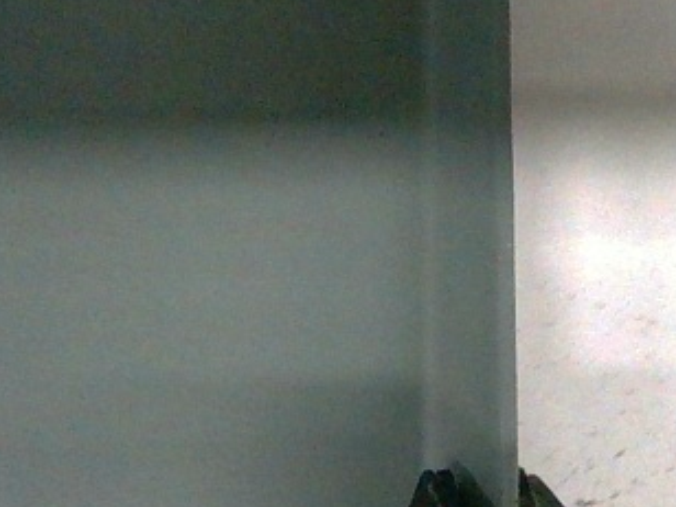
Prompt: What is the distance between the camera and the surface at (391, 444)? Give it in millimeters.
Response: 107 millimeters

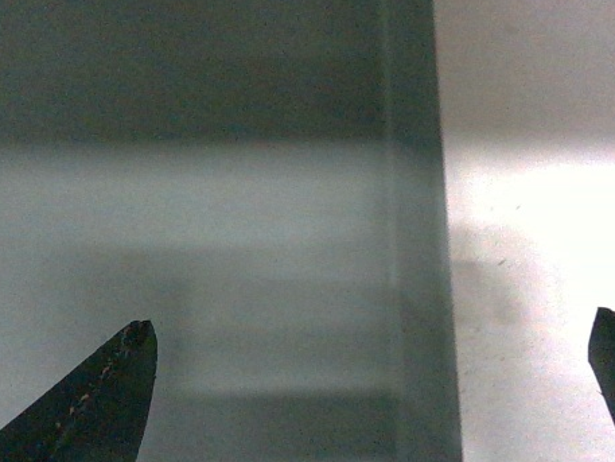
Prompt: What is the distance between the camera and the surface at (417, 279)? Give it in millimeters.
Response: 115 millimeters

